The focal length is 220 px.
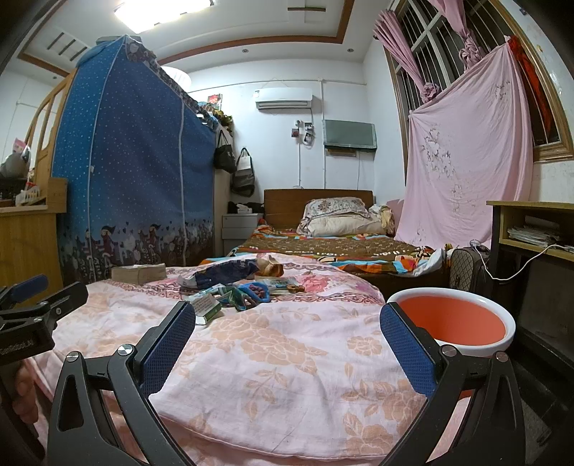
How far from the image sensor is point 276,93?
99.37 inches

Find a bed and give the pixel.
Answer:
(341, 247)

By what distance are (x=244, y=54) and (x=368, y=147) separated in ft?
7.69

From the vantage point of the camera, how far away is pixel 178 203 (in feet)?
4.37

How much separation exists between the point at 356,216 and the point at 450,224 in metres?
1.11

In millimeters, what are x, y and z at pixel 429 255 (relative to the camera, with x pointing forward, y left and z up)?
(1031, -801, -91)

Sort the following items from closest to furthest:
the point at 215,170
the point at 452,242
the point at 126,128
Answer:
the point at 126,128 < the point at 452,242 < the point at 215,170

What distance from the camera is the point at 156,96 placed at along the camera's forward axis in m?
0.94

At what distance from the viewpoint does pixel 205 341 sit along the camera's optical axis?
0.625 ft

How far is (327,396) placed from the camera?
0.13 meters

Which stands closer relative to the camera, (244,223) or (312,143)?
(244,223)

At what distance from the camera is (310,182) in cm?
279.2

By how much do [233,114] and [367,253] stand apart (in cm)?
264.8

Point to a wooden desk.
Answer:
[535, 229]

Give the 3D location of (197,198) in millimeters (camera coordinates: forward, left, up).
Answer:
(1666, 700, 330)

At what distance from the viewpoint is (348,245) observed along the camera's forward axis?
1.59 metres

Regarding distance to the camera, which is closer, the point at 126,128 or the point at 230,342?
the point at 230,342

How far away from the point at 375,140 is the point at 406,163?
957mm

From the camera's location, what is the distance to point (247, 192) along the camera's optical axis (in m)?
2.80
